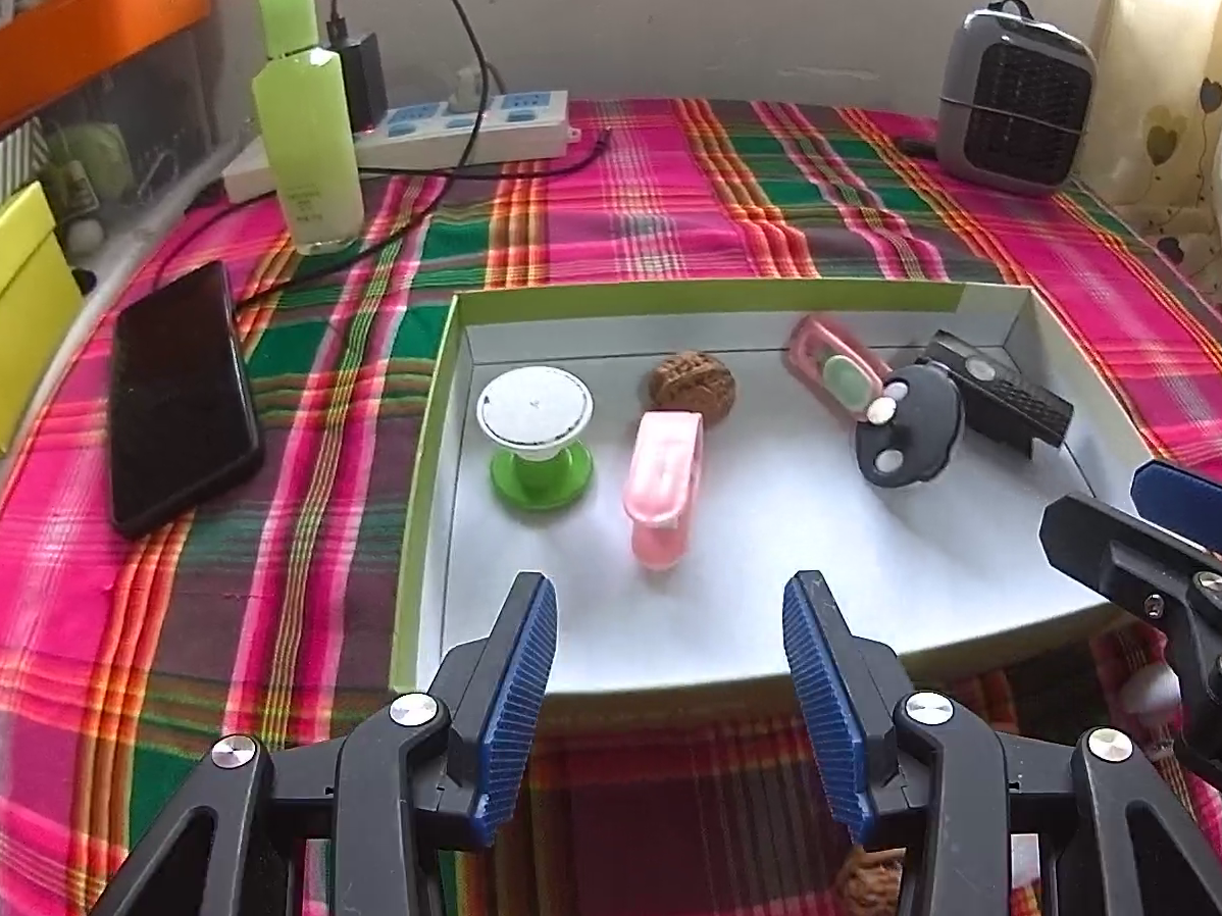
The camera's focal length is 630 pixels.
Cropping away the upper part of the picture bit by bit, which of the green bottle at x=302, y=109 or the black phone at x=184, y=431 is the last to remain? Answer: The black phone.
If a robot sorting these two by position mixed up its rule and ordered them right-to-left instead of left-to-right, which comes first, the pink clip at x=659, y=497 or the black phone at x=184, y=431? Answer: The pink clip.
Trading the positions of the pink clip at x=659, y=497 and the black phone at x=184, y=431, which of them, the black phone at x=184, y=431 or the pink clip at x=659, y=497, moves to the left? Answer: The pink clip.
Would the power strip at x=523, y=128 need a longer hook than the green bottle at x=302, y=109 to pull it in to the camera? Answer: Yes.
If the power strip at x=523, y=128 were moved slightly rightward in the frame, would it get farther from the green bottle at x=302, y=109 in the image? Answer: Yes.
If this photo were flipped left to right, would the green bottle at x=302, y=109 appear to the left or right of the power strip at x=523, y=128? Answer: Right.
